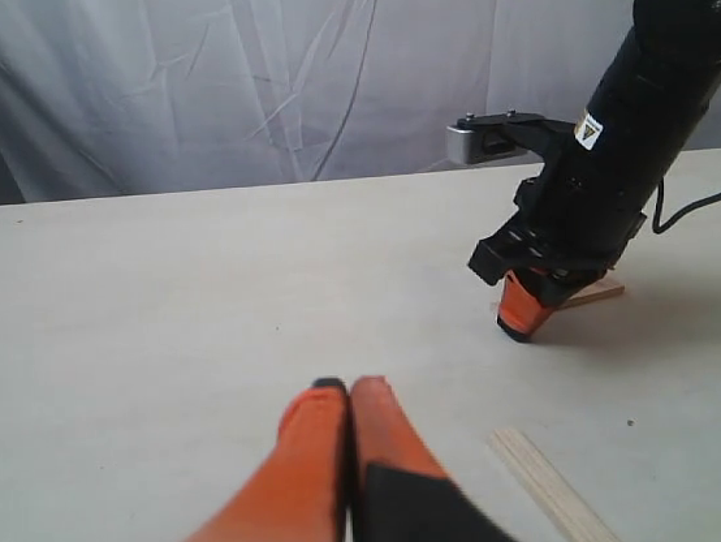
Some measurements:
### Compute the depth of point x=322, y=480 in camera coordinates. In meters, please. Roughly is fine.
0.08 meters

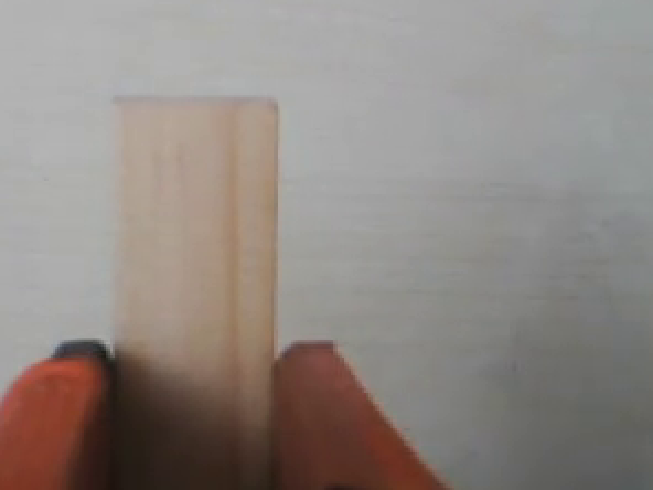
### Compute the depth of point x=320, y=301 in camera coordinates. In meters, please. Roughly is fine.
0.28 meters

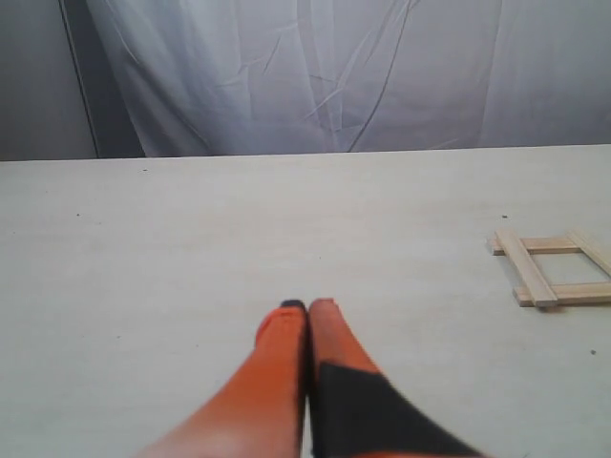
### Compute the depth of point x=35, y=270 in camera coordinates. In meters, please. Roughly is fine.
0.46 meters

